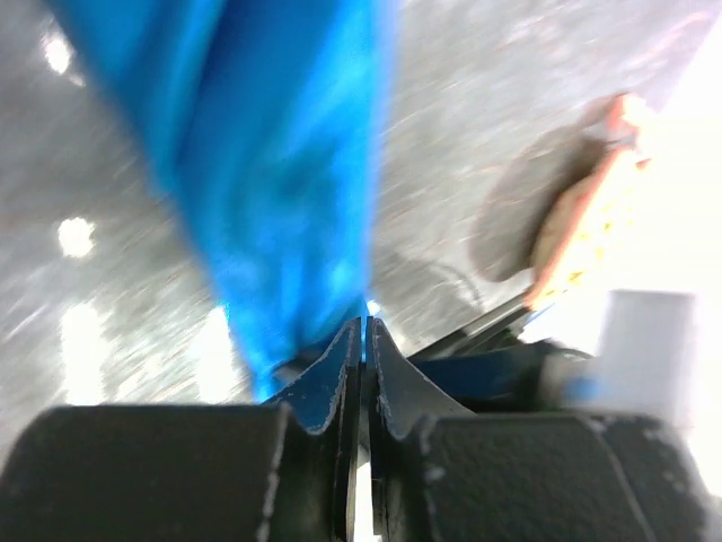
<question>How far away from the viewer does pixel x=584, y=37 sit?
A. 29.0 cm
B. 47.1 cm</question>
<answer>A</answer>
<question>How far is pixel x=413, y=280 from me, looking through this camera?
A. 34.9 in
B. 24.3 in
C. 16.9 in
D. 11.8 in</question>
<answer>D</answer>
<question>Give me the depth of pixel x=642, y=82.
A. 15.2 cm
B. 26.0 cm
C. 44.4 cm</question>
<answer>C</answer>
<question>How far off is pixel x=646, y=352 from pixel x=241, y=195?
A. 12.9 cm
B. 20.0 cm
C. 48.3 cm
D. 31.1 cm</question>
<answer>A</answer>
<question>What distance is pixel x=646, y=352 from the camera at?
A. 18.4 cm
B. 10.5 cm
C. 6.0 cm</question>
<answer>B</answer>
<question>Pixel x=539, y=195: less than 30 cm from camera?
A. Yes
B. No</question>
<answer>B</answer>
